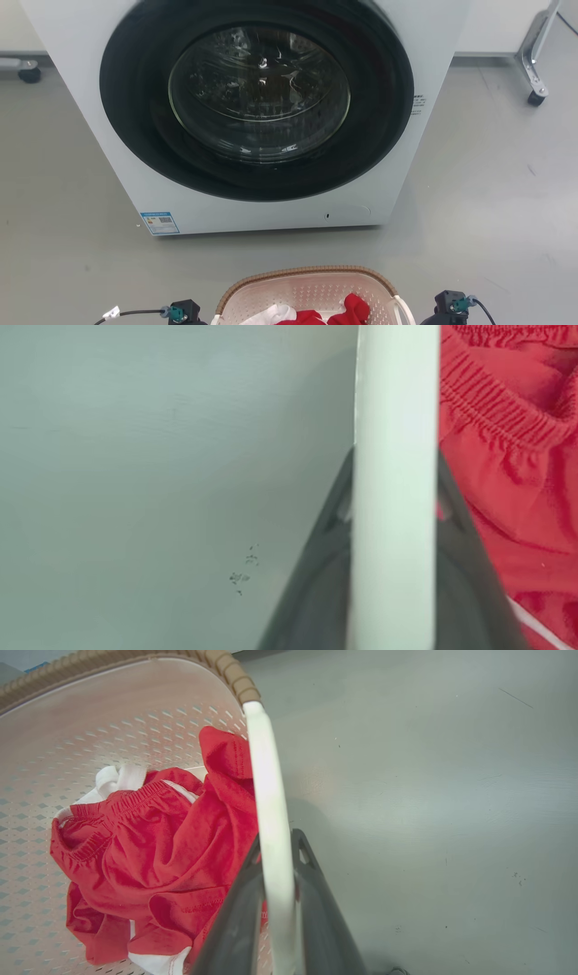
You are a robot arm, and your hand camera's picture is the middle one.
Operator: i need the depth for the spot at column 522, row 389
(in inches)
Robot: about 6.7 in
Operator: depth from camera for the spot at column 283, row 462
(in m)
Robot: about 0.226 m
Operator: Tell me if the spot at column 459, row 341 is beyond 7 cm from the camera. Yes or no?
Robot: yes
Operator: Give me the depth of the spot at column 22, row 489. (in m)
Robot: about 0.218 m
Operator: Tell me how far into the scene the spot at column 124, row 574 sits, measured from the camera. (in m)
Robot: about 0.228 m
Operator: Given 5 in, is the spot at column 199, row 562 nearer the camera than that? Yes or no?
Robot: no
